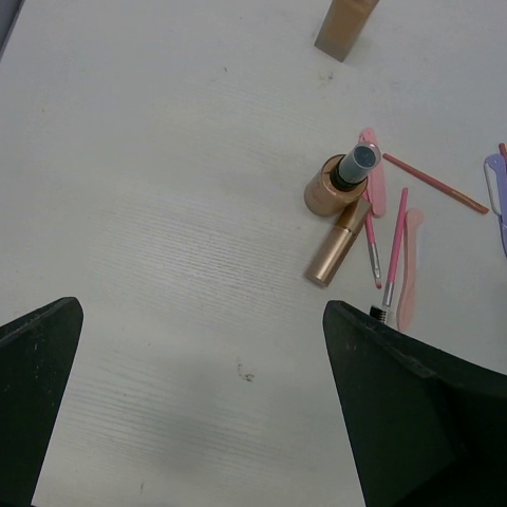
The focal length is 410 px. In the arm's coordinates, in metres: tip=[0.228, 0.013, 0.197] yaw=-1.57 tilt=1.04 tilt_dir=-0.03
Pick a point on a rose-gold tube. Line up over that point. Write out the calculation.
Rose-gold tube: at (335, 247)
Spot straight below the gripper: (199, 318)
Gap right in the picture ≈ 0.108 m
Gap up in the picture ≈ 0.056 m
Picture right, in the arm's axes = (cos(yaw), sin(yaw)) = (cos(-1.57), sin(-1.57)) = (0.001, -1.000)
Picture up, in the arm's axes = (-sin(yaw), cos(yaw)) = (1.000, 0.001)
Move = gap right * picture right + gap up * picture up = 0.108 * (0.001, -1.000) + 0.056 * (1.000, 0.001) = (0.056, -0.108) m
Goal = tip + move = (0.228, 0.013) + (0.056, -0.108) = (0.284, -0.095) m
Length of the move = sqrt(0.056^2 + (-0.108)^2) = 0.122 m
Already lined up (within 0.02 m)? 0.122 >= 0.02, so no
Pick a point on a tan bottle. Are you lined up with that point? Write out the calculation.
Tan bottle: at (338, 185)
Spot straight below the gripper: (199, 318)
Gap right in the picture ≈ 0.098 m
Gap up in the picture ≈ 0.093 m
Picture right, in the arm's axes = (cos(yaw), sin(yaw)) = (cos(-1.57), sin(-1.57)) = (0.001, -1.000)
Picture up, in the arm's axes = (-sin(yaw), cos(yaw)) = (1.000, 0.001)
Move = gap right * picture right + gap up * picture up = 0.098 * (0.001, -1.000) + 0.093 * (1.000, 0.001) = (0.093, -0.098) m
Goal = tip + move = (0.228, 0.013) + (0.093, -0.098) = (0.321, -0.085) m
Length of the move = sqrt(0.093^2 + (-0.098)^2) = 0.135 m
Lined up (within 0.02 m)? 0.135 >= 0.02, so no
